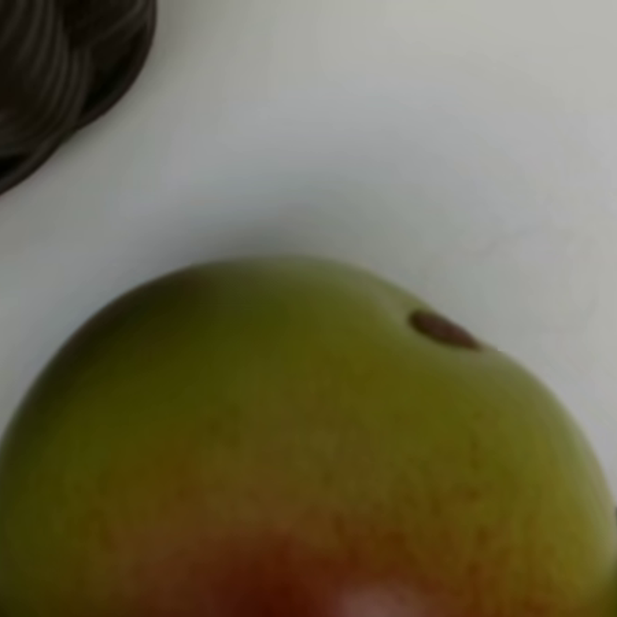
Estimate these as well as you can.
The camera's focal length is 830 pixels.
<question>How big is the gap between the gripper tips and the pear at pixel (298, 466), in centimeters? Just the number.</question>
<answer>5.2</answer>
